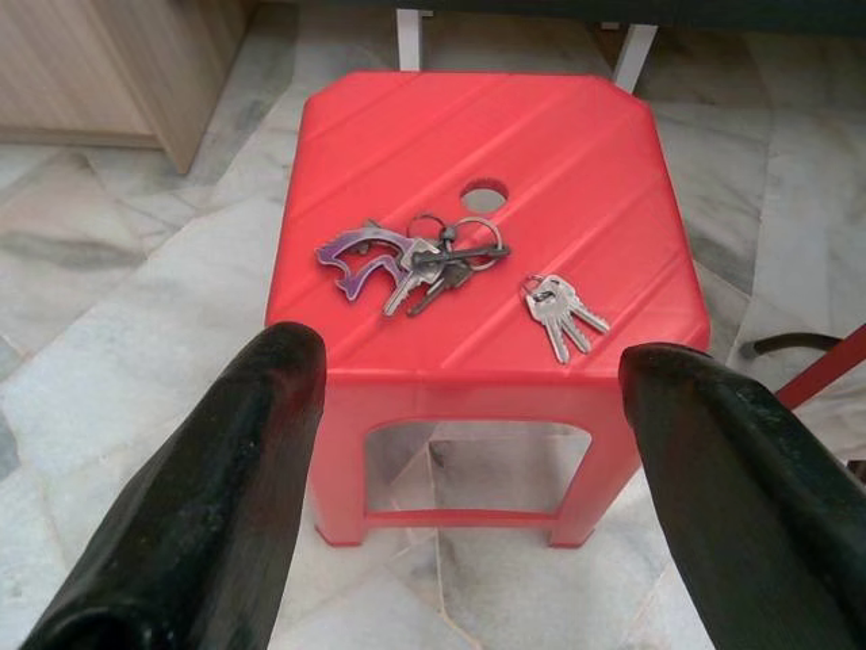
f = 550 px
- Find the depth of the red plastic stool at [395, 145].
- 37.7 cm.
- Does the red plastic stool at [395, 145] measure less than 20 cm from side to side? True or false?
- False.
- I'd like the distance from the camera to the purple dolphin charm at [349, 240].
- 31.8 cm.
